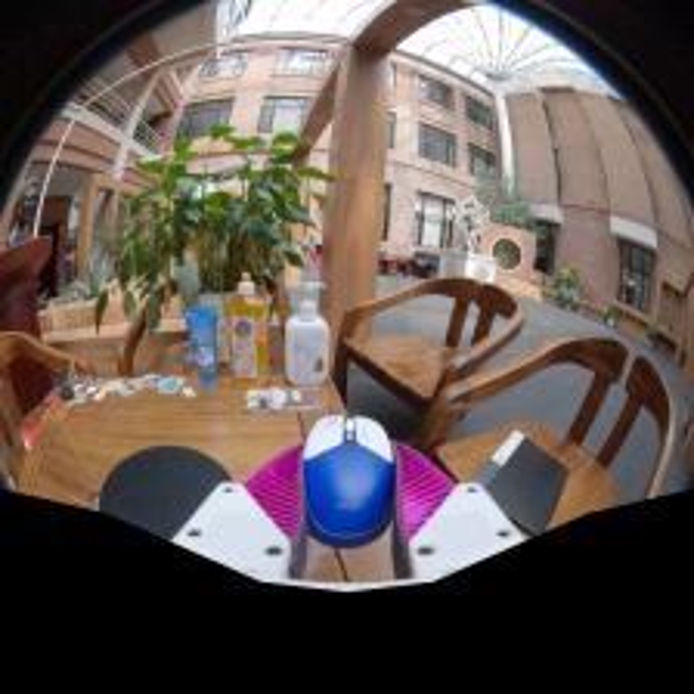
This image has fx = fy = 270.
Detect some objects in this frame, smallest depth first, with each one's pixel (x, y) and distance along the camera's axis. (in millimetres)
black round mouse pad: [156, 491], 239 mm
blue tube: [199, 320], 449 mm
orange liquid bottle: [246, 311], 455 mm
small sticker: [171, 385], 478 mm
white pump bottle: [308, 339], 505 mm
wooden chair: [413, 373], 994 mm
wooden chair: [283, 308], 1127 mm
green potted plant: [568, 283], 5136 mm

